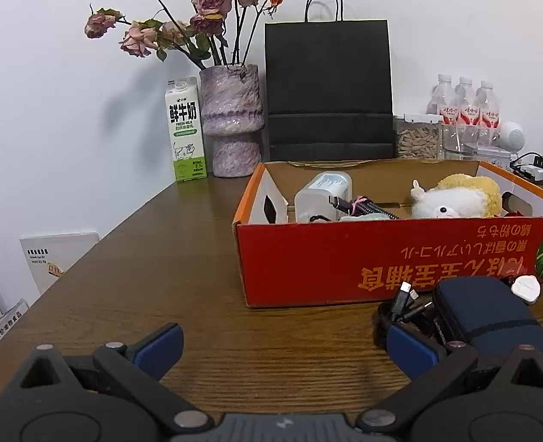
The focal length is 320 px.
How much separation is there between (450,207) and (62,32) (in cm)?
106.5

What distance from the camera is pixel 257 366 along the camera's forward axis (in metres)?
0.192

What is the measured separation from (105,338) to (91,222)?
805 mm

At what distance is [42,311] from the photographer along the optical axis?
0.260 metres

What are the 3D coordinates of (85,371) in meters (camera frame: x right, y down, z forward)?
(-0.058, 0.045, 0.079)

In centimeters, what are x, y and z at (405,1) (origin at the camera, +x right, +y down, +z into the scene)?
(31.4, -53.9, 59.4)

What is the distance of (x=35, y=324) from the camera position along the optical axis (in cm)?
24.0

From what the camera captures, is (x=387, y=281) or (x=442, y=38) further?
(x=442, y=38)

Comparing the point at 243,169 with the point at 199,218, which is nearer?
the point at 199,218

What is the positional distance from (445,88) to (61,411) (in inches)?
32.19

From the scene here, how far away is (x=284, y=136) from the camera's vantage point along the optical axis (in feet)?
2.118

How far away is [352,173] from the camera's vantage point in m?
0.428

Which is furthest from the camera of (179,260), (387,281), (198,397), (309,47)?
(309,47)

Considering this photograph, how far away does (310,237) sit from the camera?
0.218 metres

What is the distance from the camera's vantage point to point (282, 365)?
0.191 m

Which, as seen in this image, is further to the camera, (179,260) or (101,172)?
(101,172)

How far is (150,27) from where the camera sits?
0.506 meters

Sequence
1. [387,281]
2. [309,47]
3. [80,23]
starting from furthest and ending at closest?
[80,23]
[309,47]
[387,281]

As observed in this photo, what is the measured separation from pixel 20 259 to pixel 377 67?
1.370 meters

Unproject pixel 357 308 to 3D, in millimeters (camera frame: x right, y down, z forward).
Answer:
(67, 67, 238)

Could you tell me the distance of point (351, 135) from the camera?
2.048ft

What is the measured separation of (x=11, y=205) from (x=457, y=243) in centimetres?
132.8

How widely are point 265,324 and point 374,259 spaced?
0.094 meters
